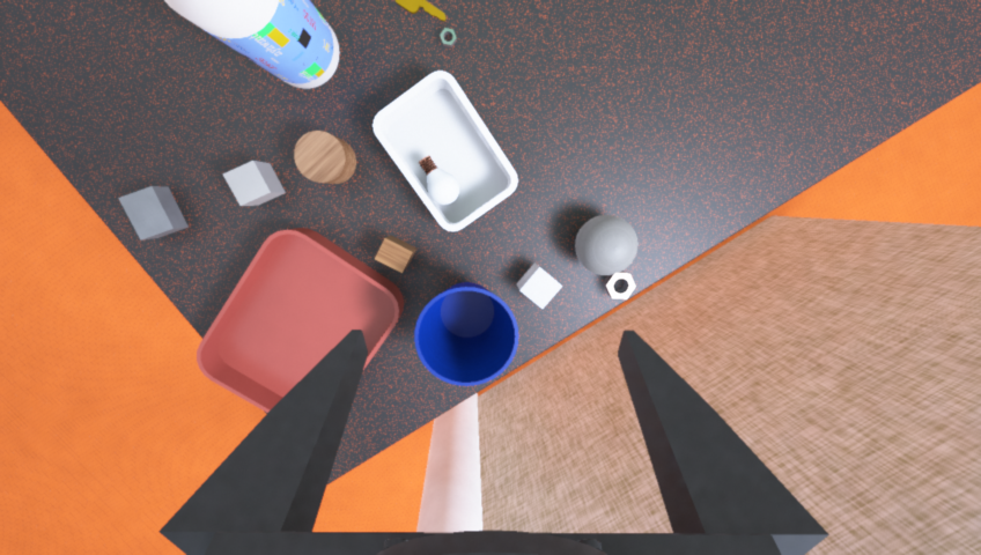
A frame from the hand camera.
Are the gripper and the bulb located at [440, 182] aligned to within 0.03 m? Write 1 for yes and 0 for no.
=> 0
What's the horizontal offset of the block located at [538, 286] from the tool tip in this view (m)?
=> Right by 0.044 m.
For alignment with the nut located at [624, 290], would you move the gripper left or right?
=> Right.
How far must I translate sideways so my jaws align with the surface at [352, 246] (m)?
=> Left by 0.138 m.
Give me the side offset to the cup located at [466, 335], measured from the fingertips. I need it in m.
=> Left by 0.026 m.
